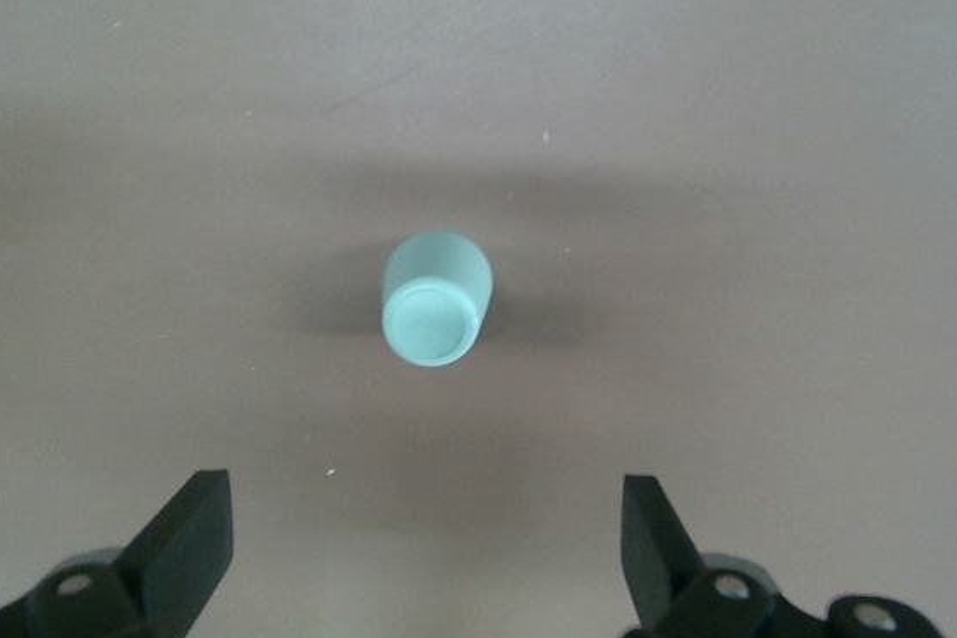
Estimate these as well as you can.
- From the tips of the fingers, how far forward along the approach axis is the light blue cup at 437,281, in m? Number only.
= 0.224
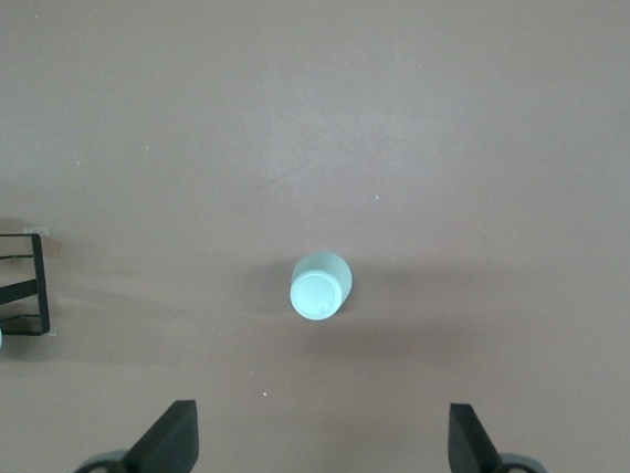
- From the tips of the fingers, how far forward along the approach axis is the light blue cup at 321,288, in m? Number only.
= 0.298
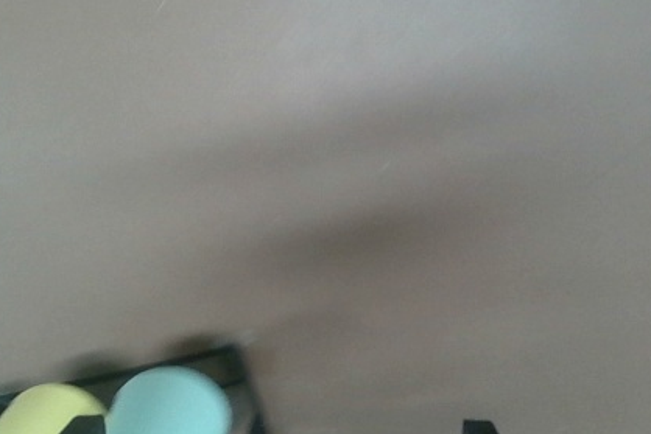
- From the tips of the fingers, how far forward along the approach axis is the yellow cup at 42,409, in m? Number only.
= 0.212
